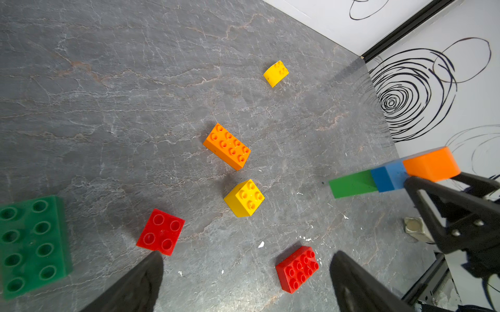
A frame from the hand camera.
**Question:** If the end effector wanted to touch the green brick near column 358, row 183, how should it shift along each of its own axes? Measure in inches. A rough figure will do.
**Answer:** right by 7 in, down by 3 in and forward by 7 in

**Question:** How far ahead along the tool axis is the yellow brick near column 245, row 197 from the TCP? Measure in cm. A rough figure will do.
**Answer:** 11 cm

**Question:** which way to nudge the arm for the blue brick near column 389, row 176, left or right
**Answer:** right

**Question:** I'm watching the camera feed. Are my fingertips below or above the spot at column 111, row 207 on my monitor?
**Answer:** below

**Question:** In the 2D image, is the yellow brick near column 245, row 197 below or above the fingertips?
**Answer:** above

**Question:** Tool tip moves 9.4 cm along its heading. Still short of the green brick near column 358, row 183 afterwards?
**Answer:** yes

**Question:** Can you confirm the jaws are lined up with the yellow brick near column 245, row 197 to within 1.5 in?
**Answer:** no

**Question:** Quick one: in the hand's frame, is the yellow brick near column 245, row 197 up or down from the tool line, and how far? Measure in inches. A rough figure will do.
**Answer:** down by 2 in

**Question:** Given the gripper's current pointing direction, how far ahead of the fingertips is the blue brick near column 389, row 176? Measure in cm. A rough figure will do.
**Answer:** 13 cm

